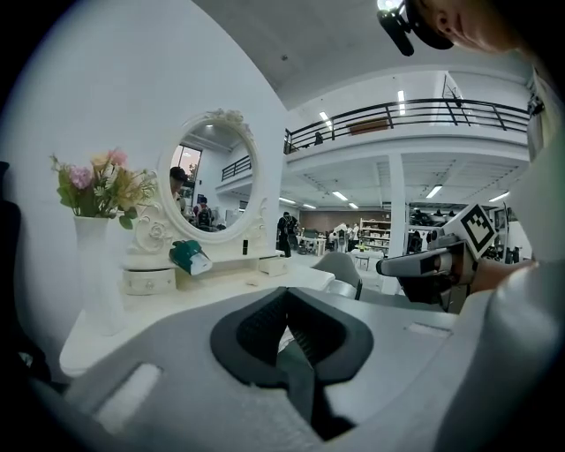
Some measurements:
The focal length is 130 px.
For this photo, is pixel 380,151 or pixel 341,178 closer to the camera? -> pixel 380,151
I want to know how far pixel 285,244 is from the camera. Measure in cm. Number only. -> 354
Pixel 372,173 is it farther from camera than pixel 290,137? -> nope
